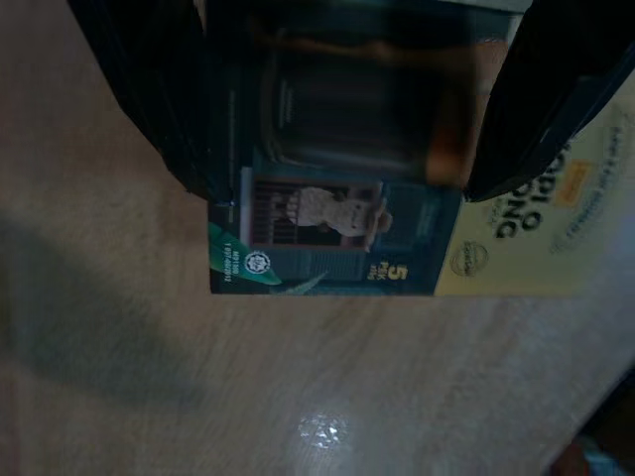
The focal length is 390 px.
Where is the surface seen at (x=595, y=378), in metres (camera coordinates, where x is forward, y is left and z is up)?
(0.271, -0.194, -0.094)

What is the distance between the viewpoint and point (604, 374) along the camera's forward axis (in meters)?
0.271

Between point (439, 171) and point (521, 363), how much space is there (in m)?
0.200

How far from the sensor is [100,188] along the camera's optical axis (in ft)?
0.550

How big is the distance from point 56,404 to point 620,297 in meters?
0.341

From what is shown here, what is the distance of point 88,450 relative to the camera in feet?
0.796

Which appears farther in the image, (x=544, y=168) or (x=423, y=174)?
(x=423, y=174)

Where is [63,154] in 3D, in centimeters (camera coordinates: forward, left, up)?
(15.9, 10.3, 3.7)

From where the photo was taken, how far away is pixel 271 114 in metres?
0.100

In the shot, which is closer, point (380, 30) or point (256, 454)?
point (380, 30)

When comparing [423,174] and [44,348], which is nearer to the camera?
[423,174]

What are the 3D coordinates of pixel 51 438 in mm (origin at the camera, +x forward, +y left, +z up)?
(234, 160, -117)

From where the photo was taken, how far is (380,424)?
0.263 metres

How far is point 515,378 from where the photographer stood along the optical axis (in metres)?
0.260

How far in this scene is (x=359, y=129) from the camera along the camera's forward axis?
0.104m

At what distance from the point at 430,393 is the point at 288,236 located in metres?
0.191

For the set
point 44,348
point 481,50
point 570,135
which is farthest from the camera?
point 44,348

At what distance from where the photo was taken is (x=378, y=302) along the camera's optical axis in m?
0.216

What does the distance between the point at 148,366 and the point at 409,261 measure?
0.541 ft

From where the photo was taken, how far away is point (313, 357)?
0.228 meters

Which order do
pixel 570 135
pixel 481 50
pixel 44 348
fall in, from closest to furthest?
pixel 570 135, pixel 481 50, pixel 44 348

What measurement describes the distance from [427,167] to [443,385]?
18.9 cm
